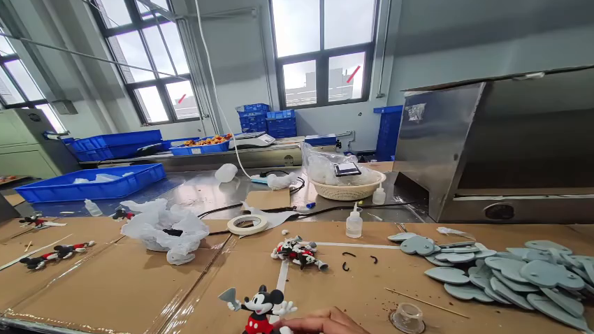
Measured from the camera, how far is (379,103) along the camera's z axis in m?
3.360

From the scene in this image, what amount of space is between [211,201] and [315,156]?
18.16 inches

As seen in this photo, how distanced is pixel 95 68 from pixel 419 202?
4446 mm

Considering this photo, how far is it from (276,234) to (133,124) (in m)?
4.336

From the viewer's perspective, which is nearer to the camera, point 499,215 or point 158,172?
point 499,215

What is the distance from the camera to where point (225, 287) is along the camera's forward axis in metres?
0.348

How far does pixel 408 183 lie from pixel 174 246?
0.740m

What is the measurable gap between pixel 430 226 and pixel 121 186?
46.94 inches

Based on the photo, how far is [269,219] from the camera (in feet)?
1.970

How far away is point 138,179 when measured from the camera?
40.23 inches

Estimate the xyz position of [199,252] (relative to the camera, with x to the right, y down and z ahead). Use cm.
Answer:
(-23.0, 26.6, 45.1)

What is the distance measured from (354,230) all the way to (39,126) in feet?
7.055

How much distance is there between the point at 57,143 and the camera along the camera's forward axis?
146.3cm

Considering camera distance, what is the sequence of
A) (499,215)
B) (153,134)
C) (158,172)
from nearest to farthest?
1. (499,215)
2. (158,172)
3. (153,134)

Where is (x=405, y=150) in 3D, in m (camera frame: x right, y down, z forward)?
(0.358, -0.063, 0.836)

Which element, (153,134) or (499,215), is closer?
(499,215)

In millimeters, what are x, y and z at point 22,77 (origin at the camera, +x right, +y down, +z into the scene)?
(-3882, -1688, 2884)

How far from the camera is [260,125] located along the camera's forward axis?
9.751 ft

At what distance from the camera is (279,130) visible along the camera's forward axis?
115.02 inches

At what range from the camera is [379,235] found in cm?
52.8

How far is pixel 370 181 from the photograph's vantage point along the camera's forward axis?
0.745 m

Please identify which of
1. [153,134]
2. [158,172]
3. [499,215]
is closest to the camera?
[499,215]
